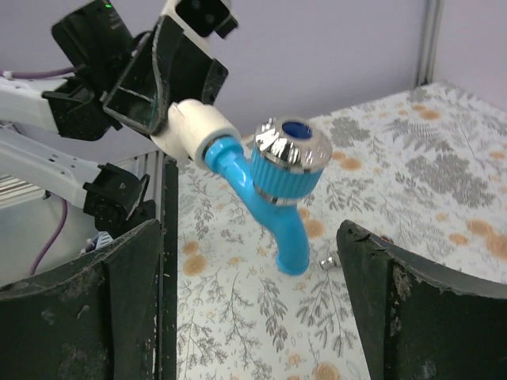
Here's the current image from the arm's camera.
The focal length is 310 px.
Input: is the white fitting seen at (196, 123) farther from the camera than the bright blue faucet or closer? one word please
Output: farther
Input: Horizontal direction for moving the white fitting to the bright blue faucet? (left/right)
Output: right
